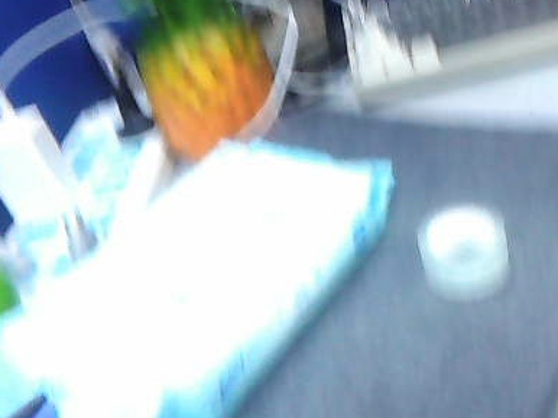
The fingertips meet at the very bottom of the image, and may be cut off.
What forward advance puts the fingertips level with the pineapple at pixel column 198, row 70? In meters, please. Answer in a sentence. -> Counting only the direction the gripper points, the pineapple at pixel column 198, row 70 is ahead of the jaw tips by 0.391 meters.
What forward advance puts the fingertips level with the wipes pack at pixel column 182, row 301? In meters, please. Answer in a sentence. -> Counting only the direction the gripper points, the wipes pack at pixel column 182, row 301 is ahead of the jaw tips by 0.172 meters.
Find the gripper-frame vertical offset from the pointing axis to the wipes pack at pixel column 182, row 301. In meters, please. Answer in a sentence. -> In the gripper's frame, the vertical correction needed to align with the wipes pack at pixel column 182, row 301 is 0.139 meters down.
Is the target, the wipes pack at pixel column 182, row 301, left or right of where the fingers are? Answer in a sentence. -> Compared with the jaws, the wipes pack at pixel column 182, row 301 is off to the left.
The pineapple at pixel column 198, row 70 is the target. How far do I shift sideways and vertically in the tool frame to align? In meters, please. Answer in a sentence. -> The alignment correction needed for the pineapple at pixel column 198, row 70 in the gripper's frame is 0.121 meters to the left and 0.111 meters down.
